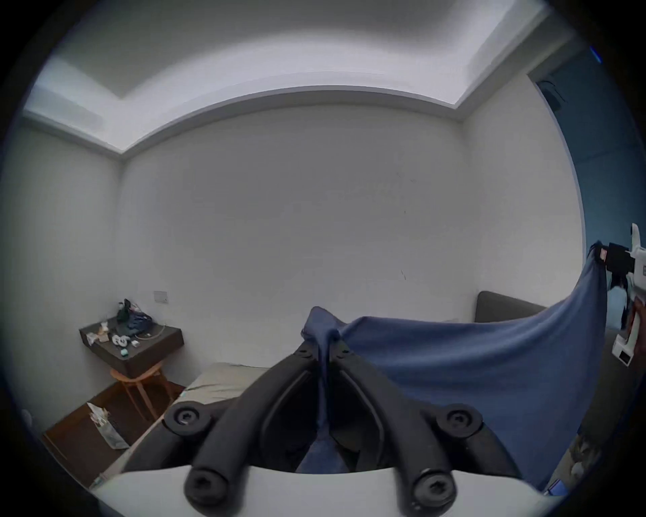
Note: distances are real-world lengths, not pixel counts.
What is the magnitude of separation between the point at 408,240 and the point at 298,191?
74.8 cm

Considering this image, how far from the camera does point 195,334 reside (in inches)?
45.97

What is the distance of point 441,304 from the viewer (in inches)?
44.89

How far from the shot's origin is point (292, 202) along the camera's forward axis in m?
1.117

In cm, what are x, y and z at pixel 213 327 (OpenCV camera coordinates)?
(-77.7, 48.2, 116.2)

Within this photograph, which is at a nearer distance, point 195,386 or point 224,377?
point 195,386

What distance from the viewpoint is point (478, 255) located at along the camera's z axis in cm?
111.8

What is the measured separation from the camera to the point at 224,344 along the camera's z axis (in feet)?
3.831

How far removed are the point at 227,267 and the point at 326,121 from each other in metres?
1.182

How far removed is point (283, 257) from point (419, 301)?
0.917 m

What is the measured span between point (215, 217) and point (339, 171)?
860 millimetres

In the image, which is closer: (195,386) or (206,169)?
(195,386)

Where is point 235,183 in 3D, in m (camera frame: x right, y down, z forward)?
(-0.576, -0.496, 1.113)

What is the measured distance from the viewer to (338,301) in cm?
114.3

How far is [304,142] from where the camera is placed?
1.097 meters

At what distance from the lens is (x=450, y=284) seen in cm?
113.2

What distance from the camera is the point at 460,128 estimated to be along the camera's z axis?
107.0 centimetres

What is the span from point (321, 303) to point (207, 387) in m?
0.920

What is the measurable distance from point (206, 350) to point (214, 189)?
3.871 ft

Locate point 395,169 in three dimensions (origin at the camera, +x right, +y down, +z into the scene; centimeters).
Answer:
(47.1, -58.7, 110.1)
